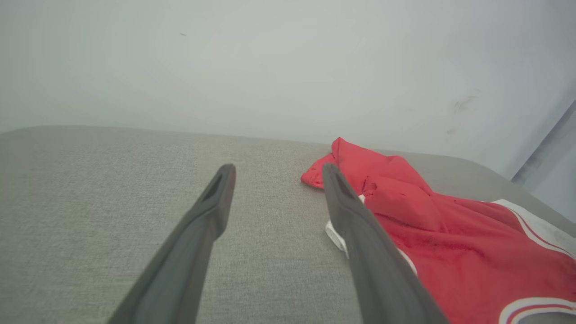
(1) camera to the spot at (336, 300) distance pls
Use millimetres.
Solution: about 194 mm
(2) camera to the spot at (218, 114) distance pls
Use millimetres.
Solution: about 588 mm
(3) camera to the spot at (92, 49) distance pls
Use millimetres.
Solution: about 472 mm
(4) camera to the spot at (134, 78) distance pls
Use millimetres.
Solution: about 514 mm
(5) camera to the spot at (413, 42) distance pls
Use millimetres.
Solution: about 585 mm
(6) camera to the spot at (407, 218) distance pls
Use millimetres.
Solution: about 246 mm
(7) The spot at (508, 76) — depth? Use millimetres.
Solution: about 685 mm
